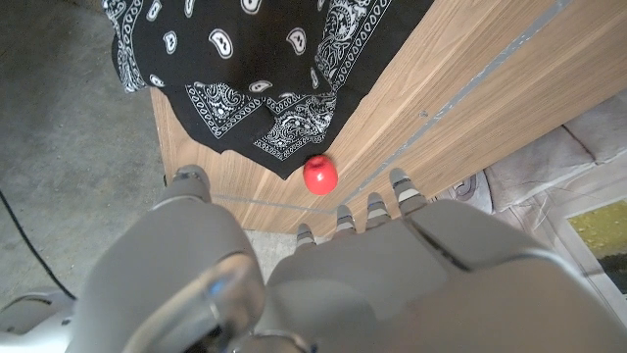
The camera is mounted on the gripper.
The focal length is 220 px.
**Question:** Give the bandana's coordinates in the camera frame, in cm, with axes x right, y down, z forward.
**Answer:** (-3.9, -9.3, 19.4)

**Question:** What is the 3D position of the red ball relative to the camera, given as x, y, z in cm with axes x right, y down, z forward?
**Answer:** (2.5, -1.5, 45.1)

